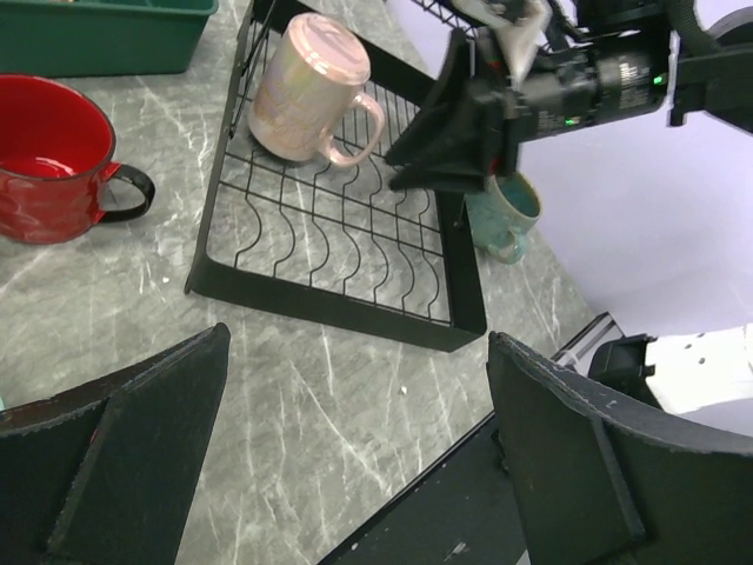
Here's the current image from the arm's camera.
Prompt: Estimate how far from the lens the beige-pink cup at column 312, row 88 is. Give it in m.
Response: 0.429 m

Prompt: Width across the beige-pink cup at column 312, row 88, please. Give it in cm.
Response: 12.3 cm

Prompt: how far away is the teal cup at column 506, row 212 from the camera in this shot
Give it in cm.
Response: 57.8 cm

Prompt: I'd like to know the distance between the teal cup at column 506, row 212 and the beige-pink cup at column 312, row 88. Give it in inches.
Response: 11.2 in

